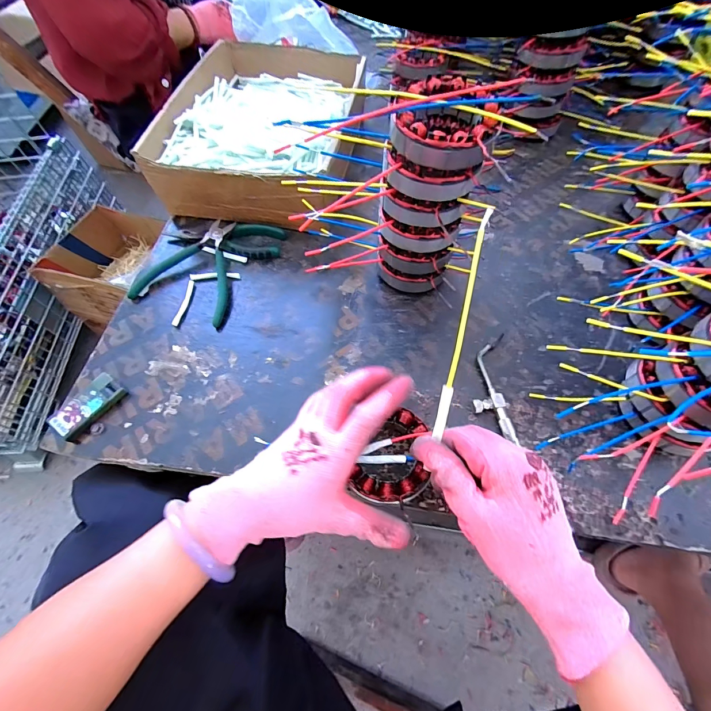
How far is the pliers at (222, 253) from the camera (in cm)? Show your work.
Opposite edges: (127, 295), (286, 232)
Physical size parallel to the image plane ≈ 21.9 cm
Size in the image = √((286 − 127)² + (295 − 232)²) = 171 px
Focal length ≈ 350 px
Distance = focal length × physical size ÷ size in the image = 350 × 21.9 ÷ 171 = 44.8 cm
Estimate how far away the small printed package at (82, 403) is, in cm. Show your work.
Opposite edges: (56, 434), (116, 381)
Physical size parallel to the image plane ≈ 8.1 cm
Size in the image = √((116 − 56)² + (434 − 381)²) = 80 px
Distance = focal length × physical size ÷ size in the image = 350 × 8.1 ÷ 80 = 35.4 cm
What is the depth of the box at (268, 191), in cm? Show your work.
Opposite edges: (134, 157), (365, 62)
Physical size parallel to the image plane ≈ 37.5 cm
Size in the image = √((365 − 134)² + (157 − 62)²) = 250 px
Distance = focal length × physical size ÷ size in the image = 350 × 37.5 ÷ 250 = 52.5 cm
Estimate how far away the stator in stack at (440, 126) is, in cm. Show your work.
Opposite edges: (391, 123), (497, 123)
Physical size parallel to the image plane ≈ 8.6 cm
Size in the image = 497 − 391 = 106 px
Distance = focal length × physical size ÷ size in the image = 350 × 8.6 ÷ 106 = 28.4 cm
